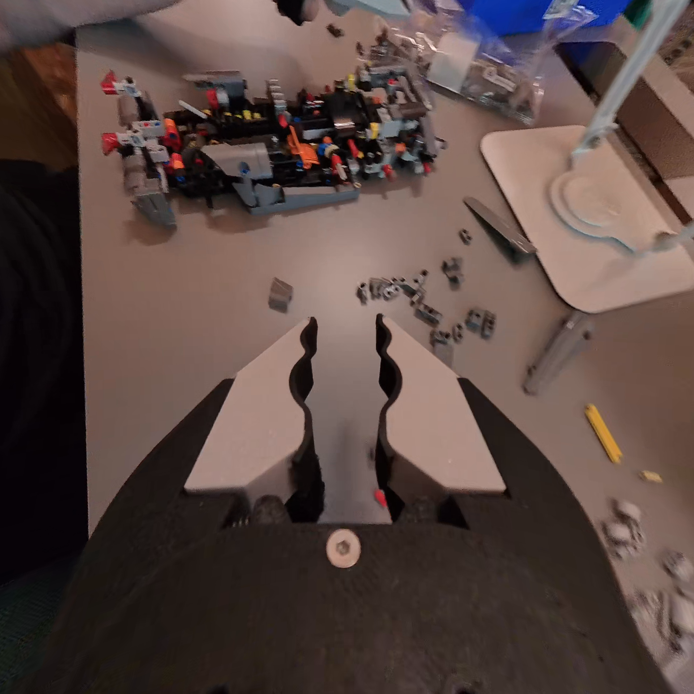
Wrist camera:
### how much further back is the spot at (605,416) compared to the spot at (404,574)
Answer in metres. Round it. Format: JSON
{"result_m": 0.19}

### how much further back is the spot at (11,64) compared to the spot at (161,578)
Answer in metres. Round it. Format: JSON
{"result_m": 0.36}

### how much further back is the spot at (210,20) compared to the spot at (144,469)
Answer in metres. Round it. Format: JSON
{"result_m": 0.27}

